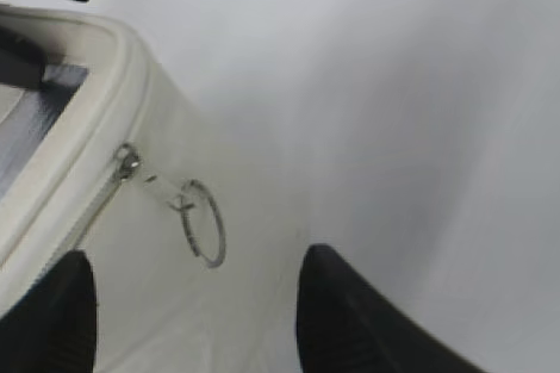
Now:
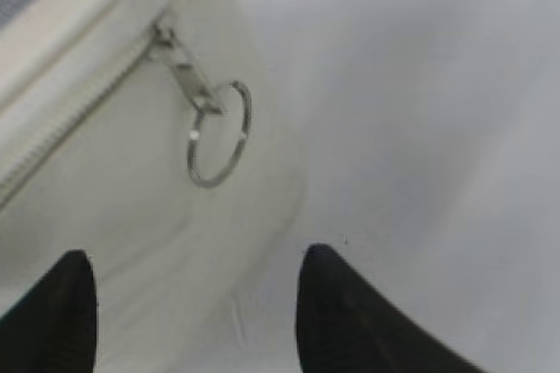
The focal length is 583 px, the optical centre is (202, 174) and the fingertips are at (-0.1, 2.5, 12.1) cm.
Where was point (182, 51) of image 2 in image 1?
[148, 168]
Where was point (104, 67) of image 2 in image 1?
[84, 195]
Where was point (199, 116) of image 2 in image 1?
[182, 213]
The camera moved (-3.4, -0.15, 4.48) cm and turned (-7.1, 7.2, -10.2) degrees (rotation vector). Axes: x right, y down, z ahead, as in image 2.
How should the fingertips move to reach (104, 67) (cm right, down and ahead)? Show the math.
Match in image 1: (84, 195)
Lens distortion: small
Corrected for the turn = (84, 195) rotated by (7.1, -7.2, 10.2) degrees = (9, 94)
Shift in x = 9 − 104 = -95 px
Pixels from centre = 9 − 202 = -193 px
Depth = (focal length × move right − pixels from centre × move ahead) ÷ shift = (583 × (-3.4) − (-193) × 4.48) ÷ (-95) = (-1982.2 − (-864.64)) ÷ (-95) = -1117.56 ÷ (-95) = 11.8 cm
Right of the camera = (x − centre x) × depth ÷ focal length = (104 − 202) × 11.8 ÷ 583 = -2.0 cm
Down from the camera = (y − centre y) × depth ÷ focal length = (67 − 174) × 11.8 ÷ 583 = -2.2 cm
From the fingertips = (right, down, depth) − fingertips = (-2.0, -2.2, 11.8) − (-0.1, 2.5, 12.1) = (-1.9, -4.7, -0.3) cm
Is that point where the fingertips would close? no
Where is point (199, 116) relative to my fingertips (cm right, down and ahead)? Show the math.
Match in image 1: (182, 213)
Lens distortion: small
Corrected for the turn = (182, 213) rotated by (7.1, -7.2, 10.2) degrees = (108, 130)
Shift in x = 108 − 199 = -91 px
Pixels from centre = 108 − 202 = -94 px
Depth = (focal length × move right − pixels from centre × move ahead) ÷ shift = (583 × (-3.4) − (-94) × 4.48) ÷ (-91) = (-1982.2 − (-421.12)) ÷ (-91) = -1561.08 ÷ (-91) = 17.2 cm
Right of the camera = (x − centre x) × depth ÷ focal length = (199 − 202) × 17.2 ÷ 583 = -0.1 cm
Down from the camera = (y − centre y) × depth ÷ focal length = (116 − 174) × 17.2 ÷ 583 = -1.7 cm
From the fingertips = (right, down, depth) − fingertips = (-0.1, -1.7, 17.2) − (-0.1, 2.5, 12.1) = (0.0, -4.2, 5.1) cm
Is that point where the fingertips would close? no
